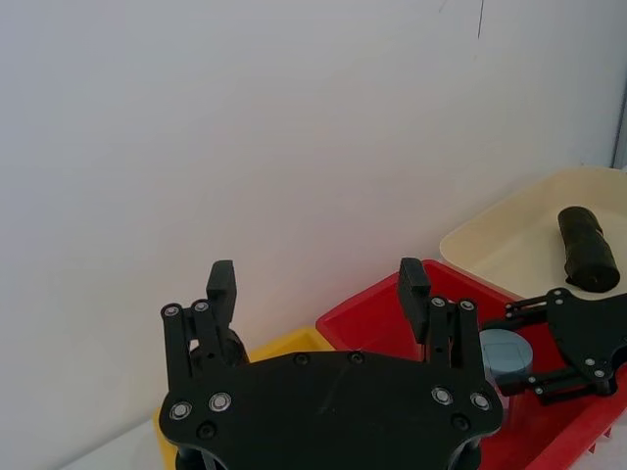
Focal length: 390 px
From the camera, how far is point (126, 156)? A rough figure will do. 13 in.
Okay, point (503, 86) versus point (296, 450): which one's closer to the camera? Point (296, 450) is the nearer one.
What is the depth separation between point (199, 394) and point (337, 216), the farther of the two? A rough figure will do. It's 14 in farther away.
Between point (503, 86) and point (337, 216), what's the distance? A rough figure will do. About 12 in.
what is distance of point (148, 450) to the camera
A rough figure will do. About 16 in.
